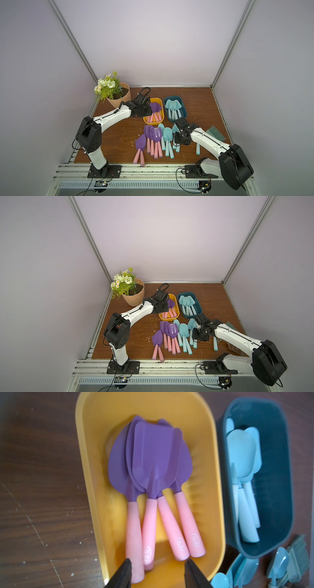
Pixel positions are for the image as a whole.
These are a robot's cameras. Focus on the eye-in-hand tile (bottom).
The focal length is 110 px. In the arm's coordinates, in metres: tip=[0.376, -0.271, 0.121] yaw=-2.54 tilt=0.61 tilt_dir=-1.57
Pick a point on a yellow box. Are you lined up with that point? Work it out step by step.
Yellow box: at (91, 459)
Where the gripper would land if lowered straight down: (139, 533)
Gap right in the picture ≈ -0.057 m
Gap up in the picture ≈ 0.086 m
Picture right, in the arm's axes = (cos(yaw), sin(yaw)) = (cos(-2.54), sin(-2.54)) = (-0.824, -0.566)
Picture up, in the arm's axes = (-sin(yaw), cos(yaw)) = (0.566, -0.824)
Move = gap right · picture right + gap up · picture up = -0.057 · (-0.824, -0.566) + 0.086 · (0.566, -0.824) = (0.096, -0.039) m
Goal = tip + move = (0.376, -0.271) + (0.096, -0.039) = (0.472, -0.310) m
Length of the move = √(0.096² + (-0.039)²) = 0.104 m
Lined up (within 0.02 m)? 0.104 ≥ 0.02, so no
